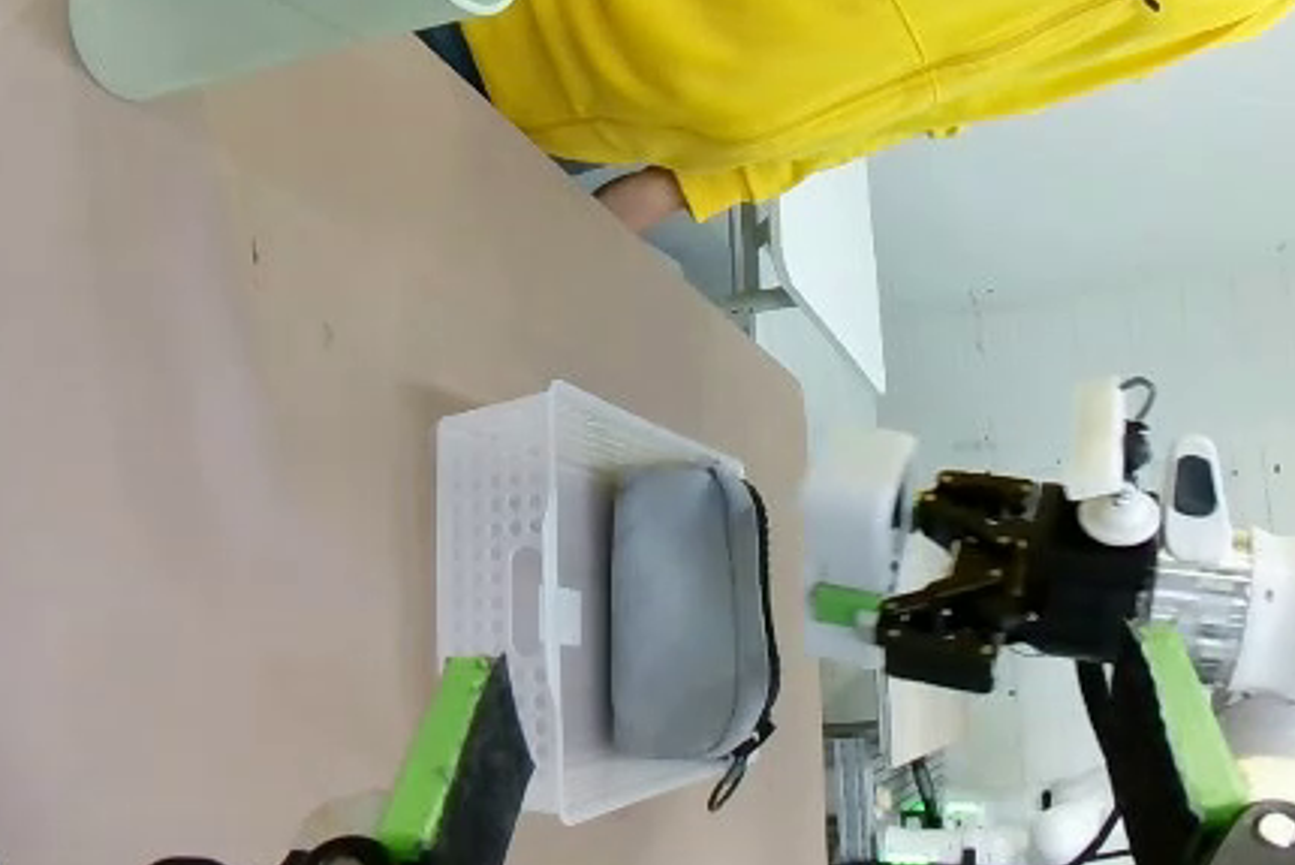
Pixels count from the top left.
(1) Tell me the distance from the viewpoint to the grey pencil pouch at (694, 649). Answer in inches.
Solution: 25.2 inches
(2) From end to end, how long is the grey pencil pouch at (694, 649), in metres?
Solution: 0.185 metres
